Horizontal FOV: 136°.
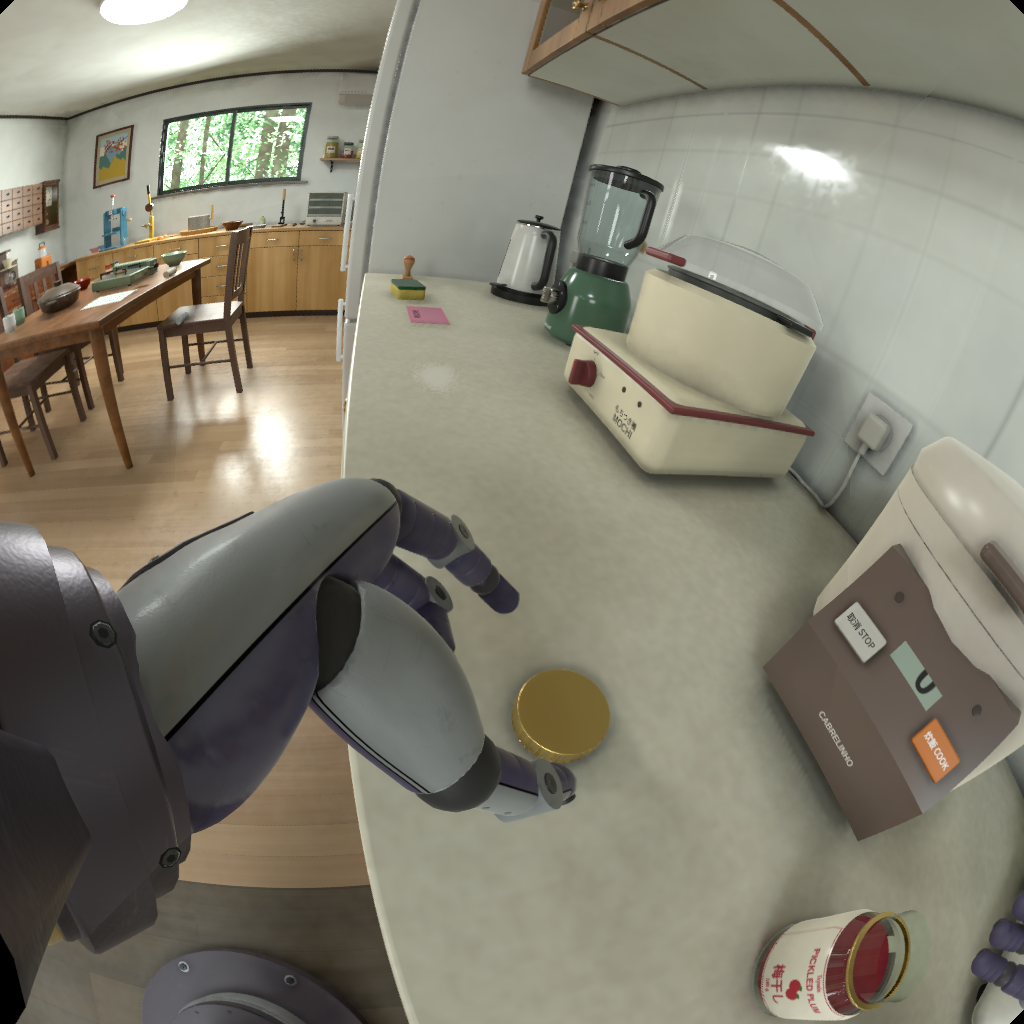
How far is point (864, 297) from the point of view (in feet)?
1.343

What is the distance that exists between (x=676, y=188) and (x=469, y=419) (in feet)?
2.596

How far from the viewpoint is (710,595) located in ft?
1.092

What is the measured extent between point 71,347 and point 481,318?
8.474 ft

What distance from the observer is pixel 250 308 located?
297.6cm

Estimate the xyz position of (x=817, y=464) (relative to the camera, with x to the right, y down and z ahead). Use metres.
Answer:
(0.460, -0.072, 0.533)

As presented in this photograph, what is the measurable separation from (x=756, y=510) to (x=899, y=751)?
0.354m

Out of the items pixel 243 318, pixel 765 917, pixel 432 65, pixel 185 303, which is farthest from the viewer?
pixel 185 303

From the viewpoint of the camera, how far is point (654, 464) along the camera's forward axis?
42.7 centimetres

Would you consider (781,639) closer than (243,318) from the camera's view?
Yes

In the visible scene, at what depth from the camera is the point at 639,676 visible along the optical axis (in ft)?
0.854

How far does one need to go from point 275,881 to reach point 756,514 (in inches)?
44.98

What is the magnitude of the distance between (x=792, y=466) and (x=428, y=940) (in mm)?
714

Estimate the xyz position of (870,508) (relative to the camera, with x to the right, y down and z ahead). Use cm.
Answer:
(49.3, -0.5, 44.8)

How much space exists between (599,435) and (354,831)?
37.92 inches

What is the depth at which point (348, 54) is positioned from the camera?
5.874 ft

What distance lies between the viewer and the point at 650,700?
0.247 m

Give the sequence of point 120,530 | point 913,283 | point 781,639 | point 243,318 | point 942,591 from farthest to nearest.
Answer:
1. point 243,318
2. point 120,530
3. point 913,283
4. point 781,639
5. point 942,591

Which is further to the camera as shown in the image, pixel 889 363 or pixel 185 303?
pixel 185 303

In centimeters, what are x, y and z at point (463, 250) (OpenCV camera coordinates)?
(-15.0, -80.8, 115.6)

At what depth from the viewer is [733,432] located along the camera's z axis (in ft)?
1.393

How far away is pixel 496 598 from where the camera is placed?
0.197 metres

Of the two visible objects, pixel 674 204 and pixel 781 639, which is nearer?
pixel 781 639
